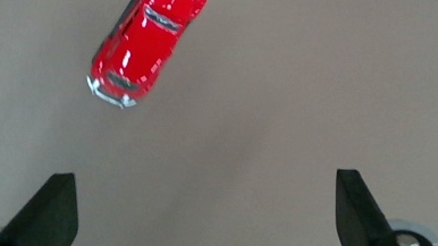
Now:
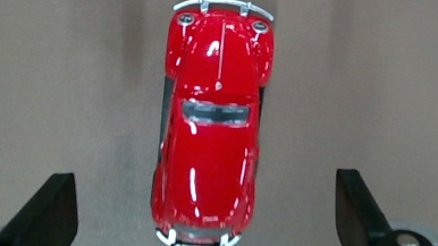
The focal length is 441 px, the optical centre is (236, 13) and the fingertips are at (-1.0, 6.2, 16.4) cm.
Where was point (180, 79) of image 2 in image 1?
out of view
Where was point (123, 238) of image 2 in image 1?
[60, 77]
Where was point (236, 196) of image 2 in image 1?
[145, 75]
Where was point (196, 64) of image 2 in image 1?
out of view
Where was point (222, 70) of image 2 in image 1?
[175, 0]
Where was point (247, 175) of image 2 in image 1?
[157, 67]
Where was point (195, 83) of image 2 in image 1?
[157, 0]
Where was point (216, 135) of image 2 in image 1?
[156, 32]
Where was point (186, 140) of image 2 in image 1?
[137, 28]
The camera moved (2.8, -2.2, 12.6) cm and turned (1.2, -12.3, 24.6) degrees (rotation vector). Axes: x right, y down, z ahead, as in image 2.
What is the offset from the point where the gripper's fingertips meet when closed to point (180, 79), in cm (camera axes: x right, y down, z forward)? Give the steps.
Match in image 1: out of view, so can't triangulate
Depth ≈ 17.6 cm
Right of the camera = (x − centre x) × depth ÷ focal length = (180 − 236) × 17.6 ÷ 441 = -2.2 cm
Down from the camera = (y − centre y) × depth ÷ focal length = (79 − 13) × 17.6 ÷ 441 = 2.6 cm
From the fingertips = (right, down, depth) − fingertips = (-2.2, 2.6, 17.6) − (-1.0, 6.2, 16.4) = (-1.2, -3.6, 1.2) cm
Is that point where the fingertips would close? no
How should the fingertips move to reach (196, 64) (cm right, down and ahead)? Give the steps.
Match in image 1: out of view, so can't triangulate
Depth ≈ 17.5 cm
Right of the camera = (x − centre x) × depth ÷ focal length = (196 − 236) × 17.5 ÷ 441 = -1.6 cm
Down from the camera = (y − centre y) × depth ÷ focal length = (64 − 13) × 17.5 ÷ 441 = 2.0 cm
From the fingertips = (right, down, depth) − fingertips = (-1.6, 2.0, 17.5) − (-1.0, 6.2, 16.4) = (-0.6, -4.2, 1.1) cm
Is that point where the fingertips would close? no
